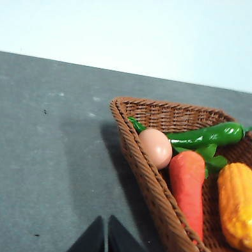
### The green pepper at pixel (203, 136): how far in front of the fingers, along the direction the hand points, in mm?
288 millimeters

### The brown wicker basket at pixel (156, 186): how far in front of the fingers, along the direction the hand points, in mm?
126 millimeters

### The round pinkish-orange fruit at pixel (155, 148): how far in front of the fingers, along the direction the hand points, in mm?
229 millimeters

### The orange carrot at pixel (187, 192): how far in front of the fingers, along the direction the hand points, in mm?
161 millimeters

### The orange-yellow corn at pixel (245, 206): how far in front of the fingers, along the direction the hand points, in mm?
133 millimeters

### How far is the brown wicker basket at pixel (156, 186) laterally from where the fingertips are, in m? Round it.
right 0.04 meters

